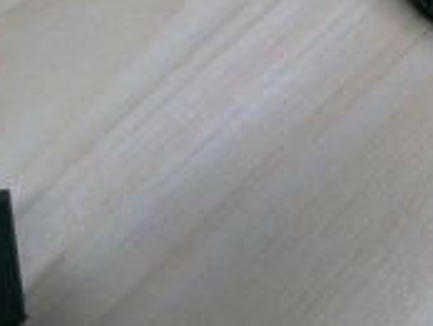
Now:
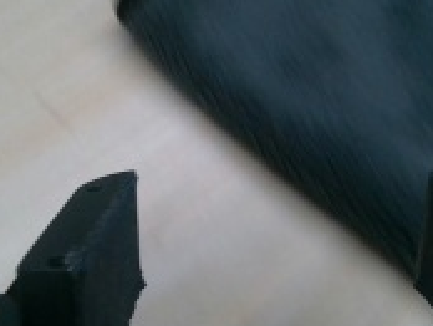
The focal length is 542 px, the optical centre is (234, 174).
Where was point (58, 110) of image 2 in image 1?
out of view
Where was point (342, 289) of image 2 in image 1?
out of view
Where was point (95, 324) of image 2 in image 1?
on the gripper
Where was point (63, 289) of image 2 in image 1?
on the gripper
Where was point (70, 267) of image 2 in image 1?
on the gripper
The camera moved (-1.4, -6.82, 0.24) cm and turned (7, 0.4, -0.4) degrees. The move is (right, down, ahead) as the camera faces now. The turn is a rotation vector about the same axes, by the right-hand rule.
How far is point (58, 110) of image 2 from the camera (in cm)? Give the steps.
Same point in image 1: out of view, so can't triangulate
Estimated depth ≈ 17.3 cm
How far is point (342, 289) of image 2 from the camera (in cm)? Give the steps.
Same point in image 1: out of view, so can't triangulate
Estimated depth ≈ 14.1 cm
